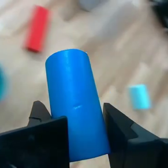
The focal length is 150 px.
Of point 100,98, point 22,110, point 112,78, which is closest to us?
point 22,110

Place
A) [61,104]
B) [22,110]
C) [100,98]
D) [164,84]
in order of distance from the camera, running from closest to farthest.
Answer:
[61,104] < [22,110] < [100,98] < [164,84]

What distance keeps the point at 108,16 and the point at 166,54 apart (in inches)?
10.52

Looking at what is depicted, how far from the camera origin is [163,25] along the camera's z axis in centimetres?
54.7

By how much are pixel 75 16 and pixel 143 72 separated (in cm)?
25.6

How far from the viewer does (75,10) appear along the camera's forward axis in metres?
0.36

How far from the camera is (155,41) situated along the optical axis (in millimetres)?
512

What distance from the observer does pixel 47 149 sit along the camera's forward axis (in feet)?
0.18

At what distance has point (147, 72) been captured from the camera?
468 mm

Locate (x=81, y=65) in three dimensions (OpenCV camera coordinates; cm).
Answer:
(-0.2, -1.1, 9.2)

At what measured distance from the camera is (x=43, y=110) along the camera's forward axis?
0.09 metres

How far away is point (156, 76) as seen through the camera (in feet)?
1.61

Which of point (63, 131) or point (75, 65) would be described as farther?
point (75, 65)

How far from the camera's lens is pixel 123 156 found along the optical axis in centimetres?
6.7

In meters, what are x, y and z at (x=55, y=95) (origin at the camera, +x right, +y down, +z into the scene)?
(-0.016, 0.006, 0.086)

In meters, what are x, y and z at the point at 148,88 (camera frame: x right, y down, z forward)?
(0.196, 0.015, 0.462)

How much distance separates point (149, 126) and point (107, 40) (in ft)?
0.91

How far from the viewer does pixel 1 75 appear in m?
0.19

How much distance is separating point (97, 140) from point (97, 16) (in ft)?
1.22

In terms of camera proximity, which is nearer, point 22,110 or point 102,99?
point 22,110

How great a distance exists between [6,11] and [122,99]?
0.33m

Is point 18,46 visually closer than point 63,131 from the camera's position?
No

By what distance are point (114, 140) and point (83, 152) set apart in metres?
0.02
